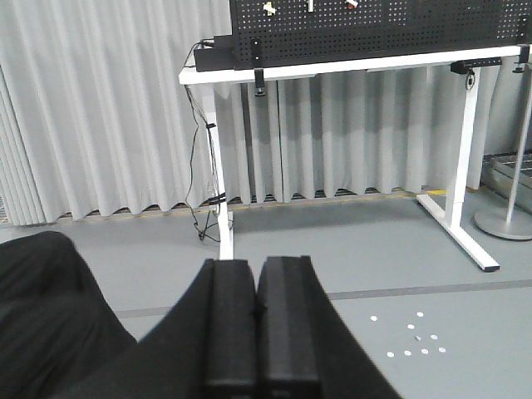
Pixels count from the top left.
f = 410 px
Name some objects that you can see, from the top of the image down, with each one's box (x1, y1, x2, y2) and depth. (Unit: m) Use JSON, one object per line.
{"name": "black pegboard", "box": [230, 0, 532, 69], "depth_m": 1.292}
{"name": "black clamp", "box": [251, 38, 266, 97], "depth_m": 1.289}
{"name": "black clamp", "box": [513, 45, 530, 74], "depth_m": 1.329}
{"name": "white desk frame", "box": [180, 46, 521, 271], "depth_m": 1.876}
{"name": "round metal stand base", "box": [474, 209, 532, 240], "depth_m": 1.892}
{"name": "black fabric", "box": [0, 232, 135, 399], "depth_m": 0.737}
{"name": "black fabric", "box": [54, 260, 214, 399], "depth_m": 0.069}

